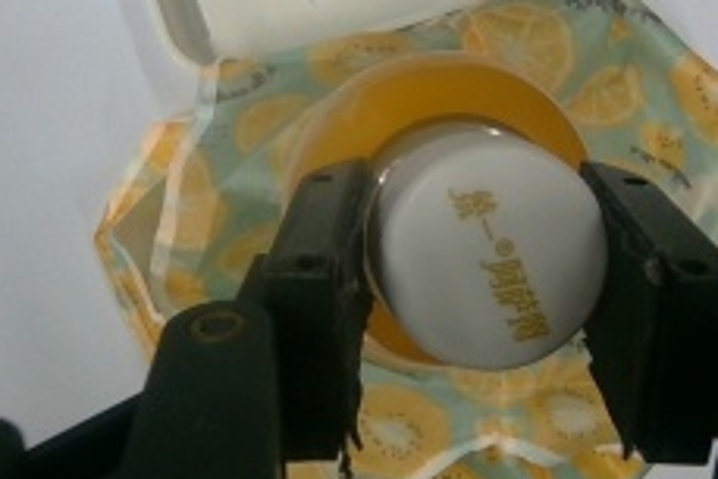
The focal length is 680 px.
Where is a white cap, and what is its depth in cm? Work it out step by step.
Position in the image: (490, 242)
Edges: (487, 129), (487, 367)
Size in the image = 367 - 129 = 238 px
True size ≈ 3.2 cm
Distance = focal length · true size / size in the image = 680 · 3.2 / 238 = 9.1 cm
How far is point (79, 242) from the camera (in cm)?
32.4
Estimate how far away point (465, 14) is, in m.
0.30
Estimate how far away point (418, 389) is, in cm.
27.8
